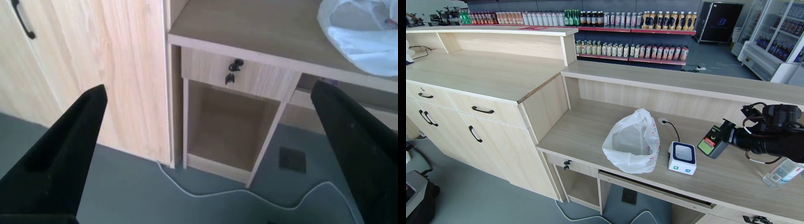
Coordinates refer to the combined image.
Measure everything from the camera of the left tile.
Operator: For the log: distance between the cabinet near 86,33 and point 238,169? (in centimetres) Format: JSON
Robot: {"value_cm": 69.0}
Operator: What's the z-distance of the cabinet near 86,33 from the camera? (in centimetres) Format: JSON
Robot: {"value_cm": 65.5}
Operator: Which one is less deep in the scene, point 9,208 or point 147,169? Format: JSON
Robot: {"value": "point 9,208"}
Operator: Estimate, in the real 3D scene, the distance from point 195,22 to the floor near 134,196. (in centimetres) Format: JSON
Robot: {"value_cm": 70.7}
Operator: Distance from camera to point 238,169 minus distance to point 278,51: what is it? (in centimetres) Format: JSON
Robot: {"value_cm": 42.4}
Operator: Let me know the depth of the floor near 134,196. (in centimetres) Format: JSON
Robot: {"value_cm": 102.3}
